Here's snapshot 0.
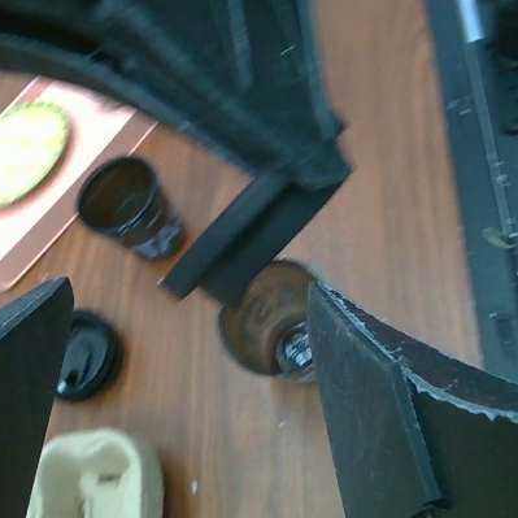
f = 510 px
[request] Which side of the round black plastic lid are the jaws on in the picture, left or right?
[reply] right
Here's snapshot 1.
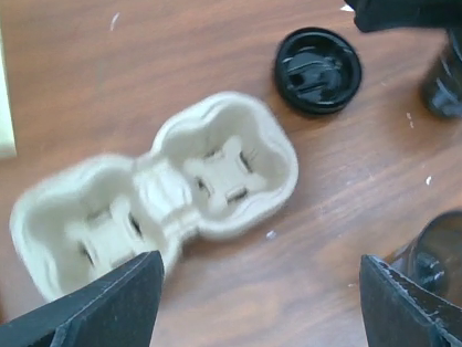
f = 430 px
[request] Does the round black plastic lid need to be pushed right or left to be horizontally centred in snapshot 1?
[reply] left
